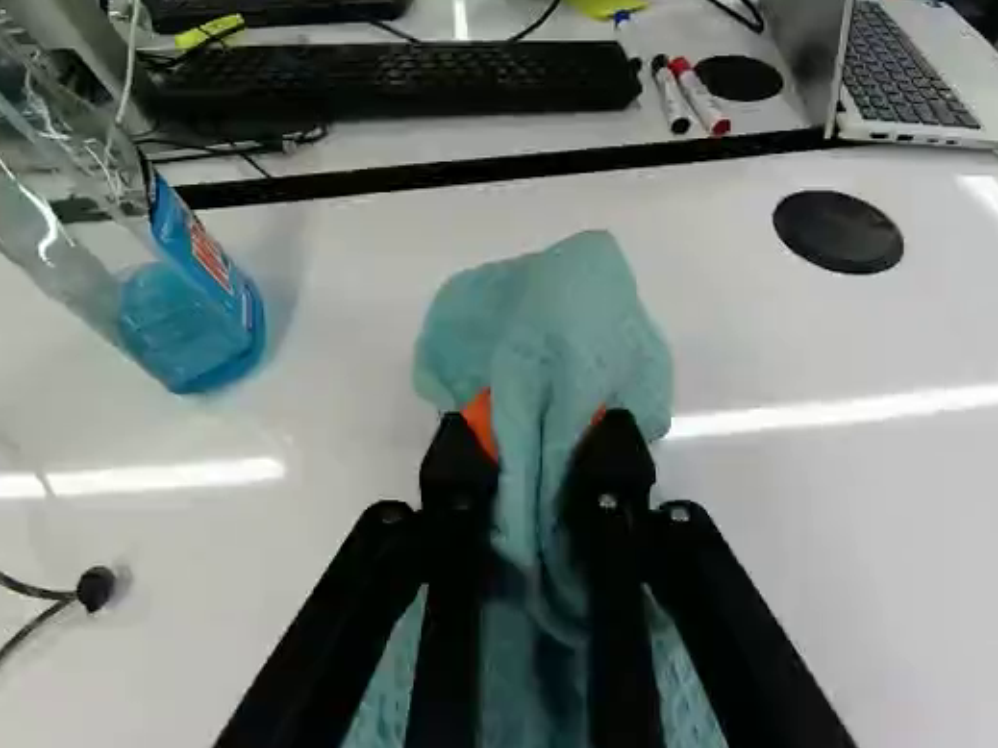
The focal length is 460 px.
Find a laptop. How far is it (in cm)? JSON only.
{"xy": [937, 72], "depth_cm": 44.7}
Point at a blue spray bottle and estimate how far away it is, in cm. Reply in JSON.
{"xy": [189, 304], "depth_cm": 23.2}
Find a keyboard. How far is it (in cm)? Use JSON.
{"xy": [400, 75], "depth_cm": 42.2}
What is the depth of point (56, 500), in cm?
23.6
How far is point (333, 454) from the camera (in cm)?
25.0
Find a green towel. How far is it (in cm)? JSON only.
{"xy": [543, 324], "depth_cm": 13.6}
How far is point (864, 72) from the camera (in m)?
0.446
